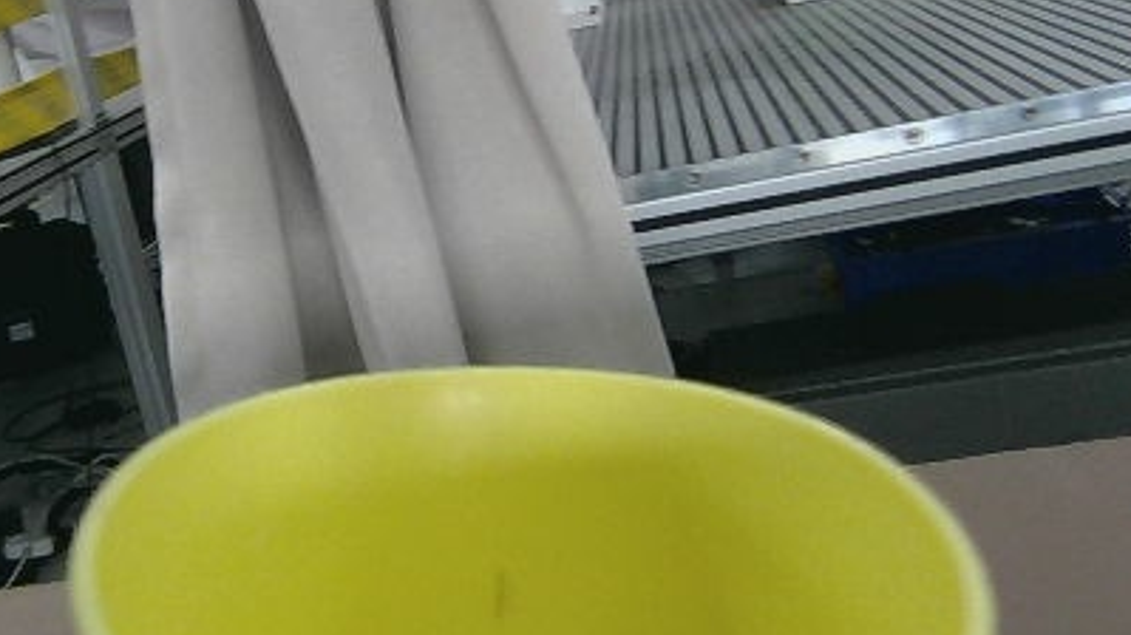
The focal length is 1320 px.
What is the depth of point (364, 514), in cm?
16.7
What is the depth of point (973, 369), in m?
1.244
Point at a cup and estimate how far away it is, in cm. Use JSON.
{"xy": [452, 605], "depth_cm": 16.8}
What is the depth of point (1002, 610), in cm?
33.4
